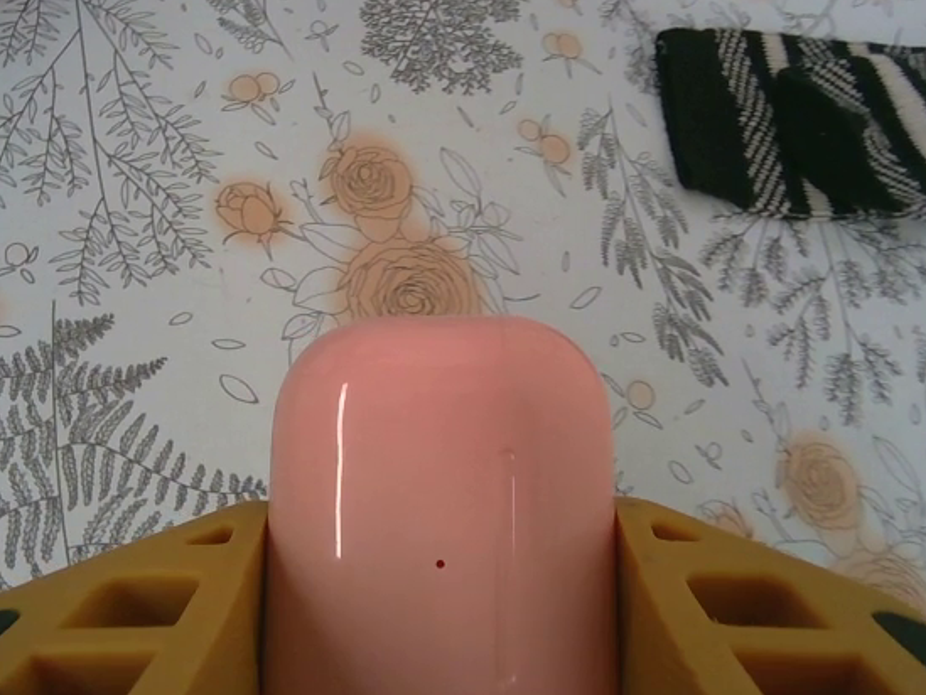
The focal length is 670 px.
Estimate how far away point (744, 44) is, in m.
0.26
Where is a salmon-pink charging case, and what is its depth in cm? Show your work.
Position in the image: (441, 559)
Edges: (270, 509), (613, 509)
Apparent span = 613 − 270 = 343 px
Actual span ≈ 4.2 cm
Depth = focal length × actual span / apparent span = 670 × 4.2 / 343 = 8.2 cm
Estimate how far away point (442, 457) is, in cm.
7.8
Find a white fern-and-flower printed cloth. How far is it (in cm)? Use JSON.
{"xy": [245, 123], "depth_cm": 21.5}
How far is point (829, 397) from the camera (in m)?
0.22
